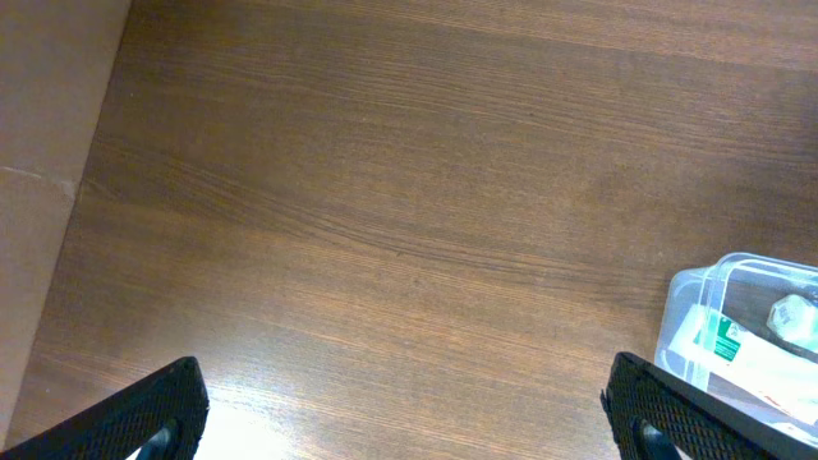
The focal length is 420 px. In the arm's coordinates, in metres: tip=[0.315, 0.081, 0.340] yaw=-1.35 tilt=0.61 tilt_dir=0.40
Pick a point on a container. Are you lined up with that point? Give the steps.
Container: pixel (780, 372)
Going straight down, the gripper lands at: (451, 310)
Offset right in the picture ≈ 0.291 m
Offset up in the picture ≈ -0.050 m
Picture right, in the arm's axes = (cos(yaw), sin(yaw)) = (cos(-1.35), sin(-1.35)) = (0.219, -0.976)
Picture up, in the arm's axes = (-sin(yaw), cos(yaw)) = (0.976, 0.219)
Move = offset right · picture right + offset up · picture up = 0.291 · (0.219, -0.976) + (-0.050) · (0.976, 0.219) = (0.015, -0.295) m
Goal = tip + move = (0.315, 0.081) + (0.015, -0.295) = (0.330, -0.214) m
Distance to move = √(0.015² + (-0.295)²) = 0.295 m
Lined up (within 0.02 m)? 0.295 ≥ 0.02, so no
